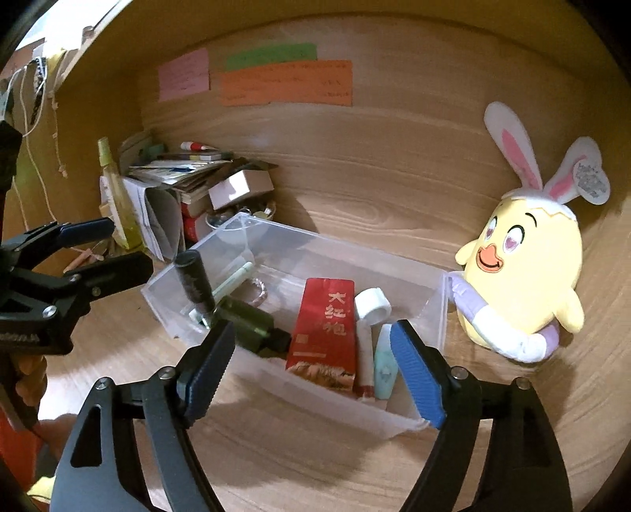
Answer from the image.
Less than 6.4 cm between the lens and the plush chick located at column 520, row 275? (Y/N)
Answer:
N.
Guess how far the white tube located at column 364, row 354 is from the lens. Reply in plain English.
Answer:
19.8 cm, roughly.
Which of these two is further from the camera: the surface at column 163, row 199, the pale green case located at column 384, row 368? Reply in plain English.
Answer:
the surface at column 163, row 199
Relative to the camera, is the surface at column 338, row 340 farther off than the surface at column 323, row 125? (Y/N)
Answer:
N.
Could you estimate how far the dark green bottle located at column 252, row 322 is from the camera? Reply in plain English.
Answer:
The camera is 21.2 cm from the dark green bottle located at column 252, row 322.
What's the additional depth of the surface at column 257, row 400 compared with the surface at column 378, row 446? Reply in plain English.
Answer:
The gap is 3.6 cm.
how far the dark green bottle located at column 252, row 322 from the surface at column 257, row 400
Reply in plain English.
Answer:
7.4 cm or so.
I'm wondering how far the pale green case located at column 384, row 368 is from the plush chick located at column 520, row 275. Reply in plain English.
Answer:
Somewhere around 15.1 cm.
